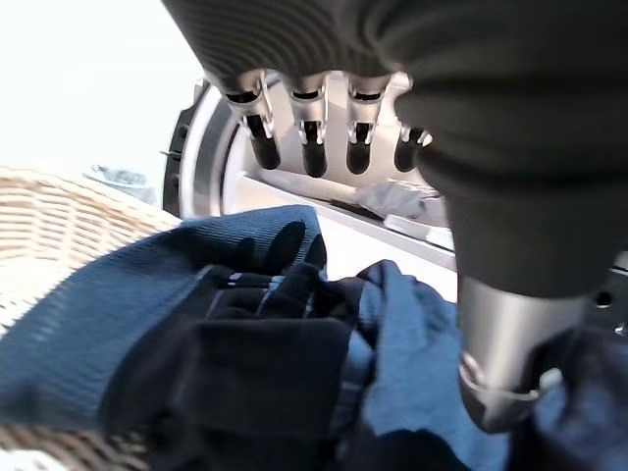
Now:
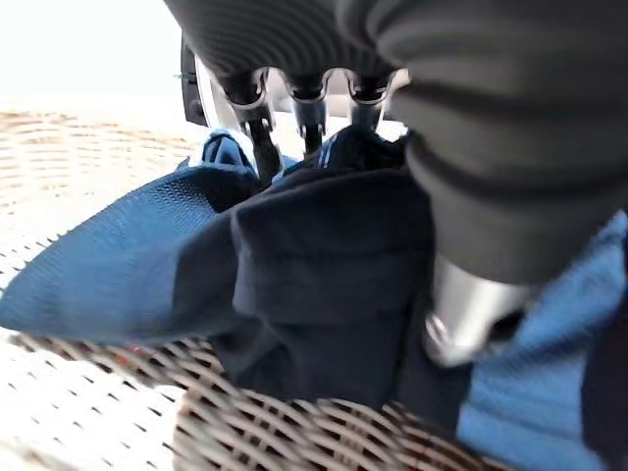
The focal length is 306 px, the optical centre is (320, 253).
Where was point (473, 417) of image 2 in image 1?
out of view
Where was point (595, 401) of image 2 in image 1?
out of view
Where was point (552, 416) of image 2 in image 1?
out of view
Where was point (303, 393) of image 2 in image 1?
out of view
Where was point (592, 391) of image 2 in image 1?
out of view
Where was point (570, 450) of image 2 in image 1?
out of view
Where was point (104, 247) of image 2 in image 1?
[45, 348]
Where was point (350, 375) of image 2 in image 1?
out of view
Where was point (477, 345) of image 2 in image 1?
on the gripper
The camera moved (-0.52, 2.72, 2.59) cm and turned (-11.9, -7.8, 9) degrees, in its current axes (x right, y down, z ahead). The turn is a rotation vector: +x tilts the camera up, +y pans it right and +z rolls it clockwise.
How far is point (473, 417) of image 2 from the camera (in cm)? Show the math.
Match in image 1: out of view, so can't triangulate
Estimated depth ≈ 8.9 cm
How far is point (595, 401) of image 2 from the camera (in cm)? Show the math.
Match in image 1: out of view, so can't triangulate
Estimated depth ≈ 7.7 cm
